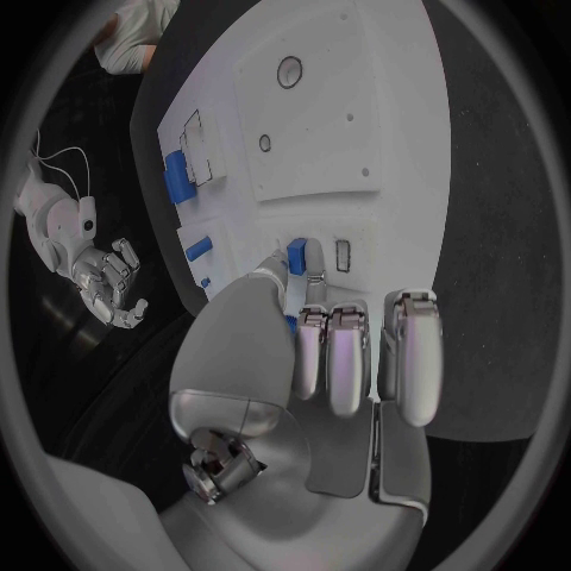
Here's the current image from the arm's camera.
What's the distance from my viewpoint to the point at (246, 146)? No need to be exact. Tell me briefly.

The camera is 13 cm from the point at (246, 146).

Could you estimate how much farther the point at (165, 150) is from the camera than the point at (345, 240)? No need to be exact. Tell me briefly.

8 cm, approximately.

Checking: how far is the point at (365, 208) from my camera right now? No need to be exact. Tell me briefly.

About 11 cm from the camera.

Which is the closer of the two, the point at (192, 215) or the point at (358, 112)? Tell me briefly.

The point at (358, 112), I think.

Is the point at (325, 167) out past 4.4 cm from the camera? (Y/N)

Y.

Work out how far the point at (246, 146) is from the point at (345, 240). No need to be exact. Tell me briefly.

11 cm

